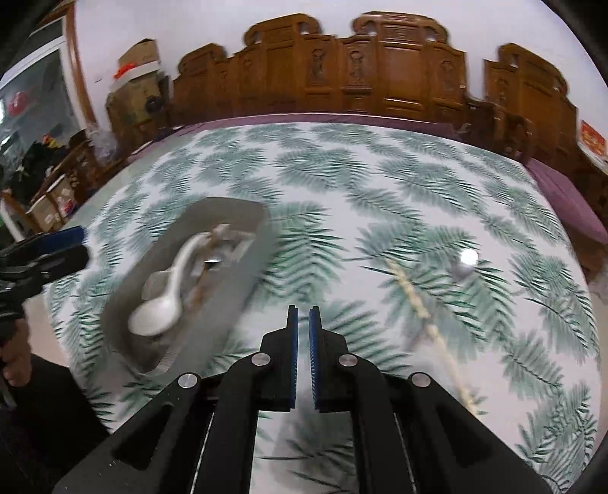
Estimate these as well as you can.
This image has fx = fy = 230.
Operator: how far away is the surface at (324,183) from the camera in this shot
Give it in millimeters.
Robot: Approx. 363 millimeters
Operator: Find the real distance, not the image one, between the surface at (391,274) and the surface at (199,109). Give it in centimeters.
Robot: Approx. 187.7 centimeters
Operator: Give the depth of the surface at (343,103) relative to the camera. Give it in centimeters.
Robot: Approx. 105.9 centimeters
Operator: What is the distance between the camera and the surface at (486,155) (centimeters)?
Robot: Approx. 42.6 centimeters
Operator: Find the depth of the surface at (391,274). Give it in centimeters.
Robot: Approx. 23.2 centimeters
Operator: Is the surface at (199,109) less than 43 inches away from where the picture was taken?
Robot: No
